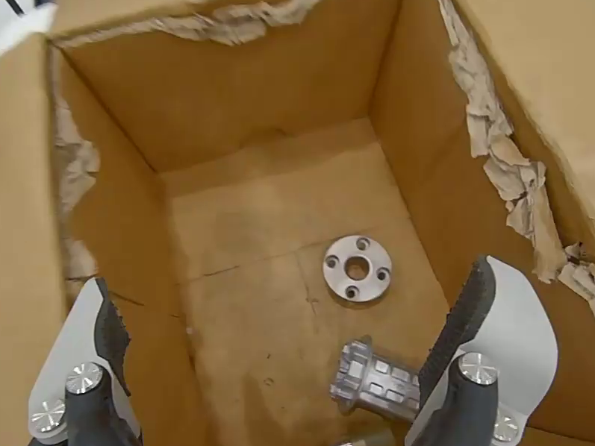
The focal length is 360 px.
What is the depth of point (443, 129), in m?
0.234
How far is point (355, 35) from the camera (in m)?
0.257
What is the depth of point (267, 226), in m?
0.330
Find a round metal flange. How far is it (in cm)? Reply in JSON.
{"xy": [356, 265], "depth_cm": 30.5}
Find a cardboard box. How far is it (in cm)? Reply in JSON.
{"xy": [243, 96], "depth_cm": 28.5}
